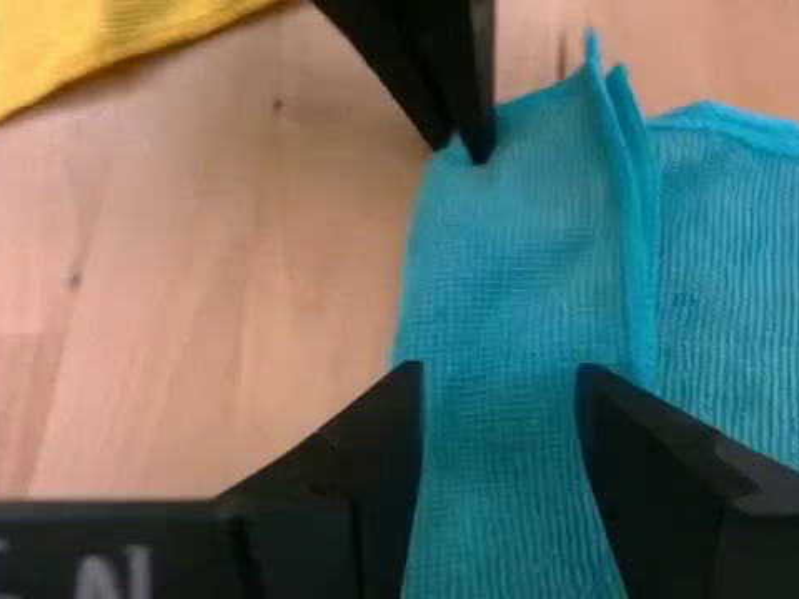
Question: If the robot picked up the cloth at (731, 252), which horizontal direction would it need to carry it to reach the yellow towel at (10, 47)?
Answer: left

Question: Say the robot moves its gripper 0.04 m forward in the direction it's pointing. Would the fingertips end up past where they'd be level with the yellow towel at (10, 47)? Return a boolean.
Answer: false

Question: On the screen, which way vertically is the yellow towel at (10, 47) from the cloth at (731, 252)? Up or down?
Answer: up

